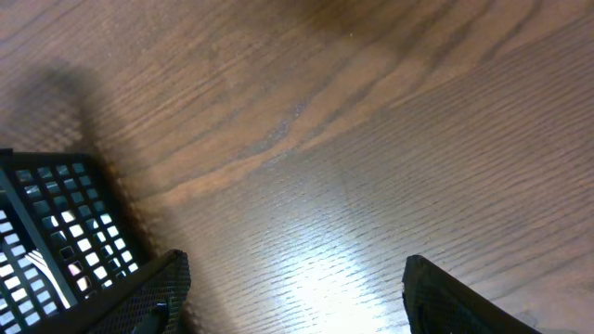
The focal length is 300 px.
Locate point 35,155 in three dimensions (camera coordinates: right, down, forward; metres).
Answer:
(-0.189, -0.008, 0.218)

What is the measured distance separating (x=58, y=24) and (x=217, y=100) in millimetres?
161

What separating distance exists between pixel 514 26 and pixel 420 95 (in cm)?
7.2

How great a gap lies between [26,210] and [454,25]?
1.006 ft

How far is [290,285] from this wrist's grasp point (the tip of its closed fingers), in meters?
0.18

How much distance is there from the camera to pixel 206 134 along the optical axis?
25.1cm

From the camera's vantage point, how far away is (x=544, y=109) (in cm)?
20.2

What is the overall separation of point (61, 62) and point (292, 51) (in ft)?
0.69

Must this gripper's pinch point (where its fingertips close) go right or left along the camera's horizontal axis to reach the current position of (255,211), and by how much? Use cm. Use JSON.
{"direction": "left", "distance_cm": 3.2}

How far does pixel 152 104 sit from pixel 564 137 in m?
0.31

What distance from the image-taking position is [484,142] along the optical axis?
212 millimetres

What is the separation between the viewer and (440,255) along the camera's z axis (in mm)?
229

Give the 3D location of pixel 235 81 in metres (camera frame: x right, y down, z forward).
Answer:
(-0.047, -0.067, 0.239)

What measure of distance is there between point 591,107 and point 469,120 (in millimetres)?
74

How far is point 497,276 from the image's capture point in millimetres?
224

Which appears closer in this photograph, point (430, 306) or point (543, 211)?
point (430, 306)

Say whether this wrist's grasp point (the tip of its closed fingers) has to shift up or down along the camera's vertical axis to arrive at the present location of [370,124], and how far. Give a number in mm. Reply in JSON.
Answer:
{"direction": "up", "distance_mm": 65}

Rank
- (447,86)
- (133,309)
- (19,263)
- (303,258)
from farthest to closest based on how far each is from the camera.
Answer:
(19,263), (303,258), (447,86), (133,309)

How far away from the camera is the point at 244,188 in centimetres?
25.2

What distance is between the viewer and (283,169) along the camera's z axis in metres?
0.24

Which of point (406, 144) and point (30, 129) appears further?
point (30, 129)

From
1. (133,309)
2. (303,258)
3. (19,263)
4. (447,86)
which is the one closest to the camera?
(133,309)

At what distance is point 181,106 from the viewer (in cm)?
25.1

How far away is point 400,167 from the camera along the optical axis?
0.23m

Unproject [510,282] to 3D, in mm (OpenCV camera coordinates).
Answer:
(161, 87, 223)

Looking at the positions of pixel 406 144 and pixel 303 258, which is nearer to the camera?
pixel 406 144

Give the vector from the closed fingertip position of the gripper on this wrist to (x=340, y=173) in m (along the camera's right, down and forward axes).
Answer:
(0.036, -0.028, 0.140)
